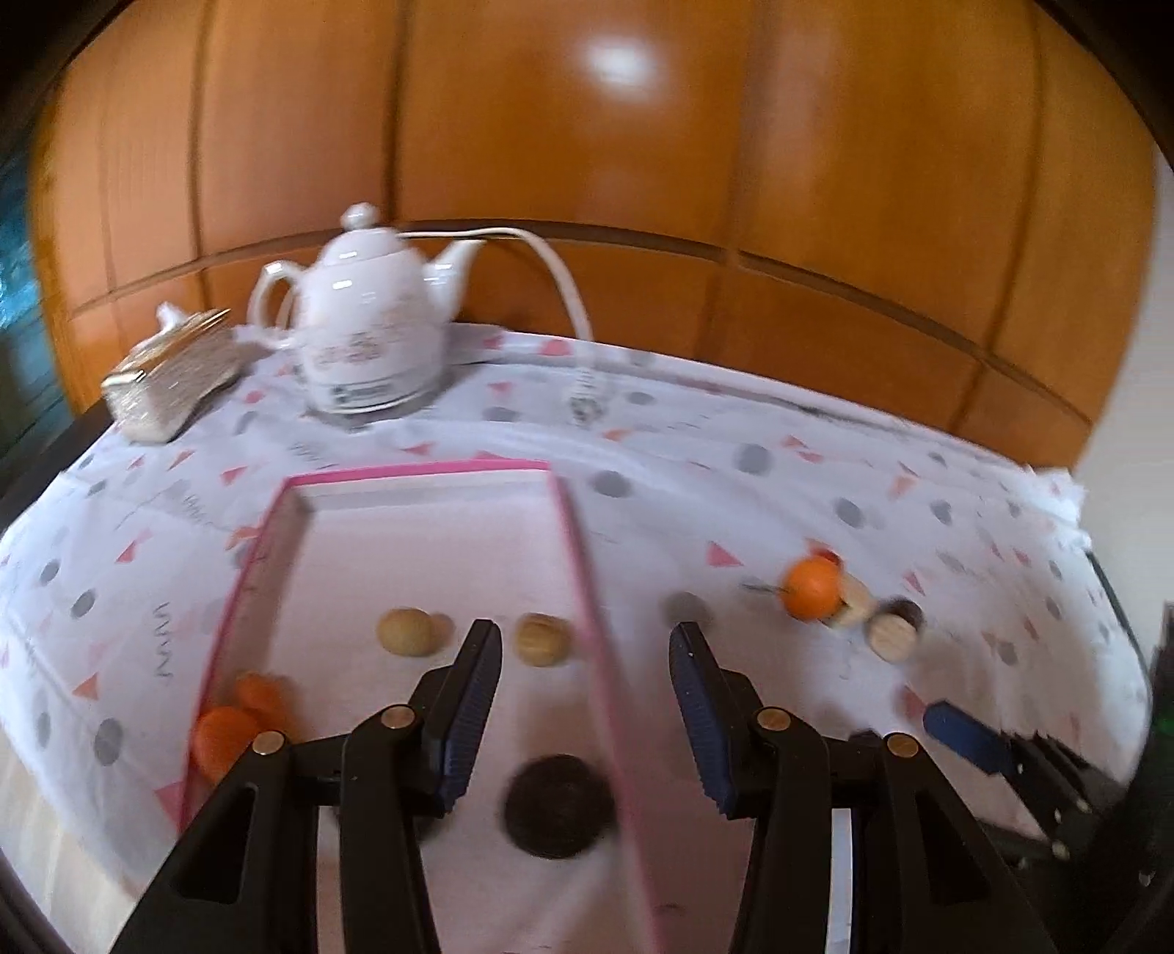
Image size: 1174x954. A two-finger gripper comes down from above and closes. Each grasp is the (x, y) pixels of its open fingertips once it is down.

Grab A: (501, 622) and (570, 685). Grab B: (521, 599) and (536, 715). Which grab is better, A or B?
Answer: B

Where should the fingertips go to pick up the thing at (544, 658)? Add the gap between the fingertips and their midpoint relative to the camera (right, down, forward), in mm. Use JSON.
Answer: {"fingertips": [[522, 600], [536, 714]], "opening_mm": 67, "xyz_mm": [-26, 70, 212]}

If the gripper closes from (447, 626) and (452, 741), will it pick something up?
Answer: No

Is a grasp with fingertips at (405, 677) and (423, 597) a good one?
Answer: Yes

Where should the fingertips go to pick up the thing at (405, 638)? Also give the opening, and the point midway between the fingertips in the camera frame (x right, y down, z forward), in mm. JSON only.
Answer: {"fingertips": [[399, 669], [409, 602]], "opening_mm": 41, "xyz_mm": [-91, 63, 211]}

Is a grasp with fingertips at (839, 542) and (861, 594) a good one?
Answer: No

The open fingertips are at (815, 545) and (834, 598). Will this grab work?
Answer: No

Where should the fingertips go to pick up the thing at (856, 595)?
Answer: [[782, 570], [792, 625]]

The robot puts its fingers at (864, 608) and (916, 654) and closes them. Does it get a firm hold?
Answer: Yes

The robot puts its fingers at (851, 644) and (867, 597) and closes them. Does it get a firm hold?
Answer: No

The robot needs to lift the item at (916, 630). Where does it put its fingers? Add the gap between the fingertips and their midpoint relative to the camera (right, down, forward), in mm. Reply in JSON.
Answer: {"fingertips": [[874, 601], [909, 671]], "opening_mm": 59, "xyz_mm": [205, 83, 239]}

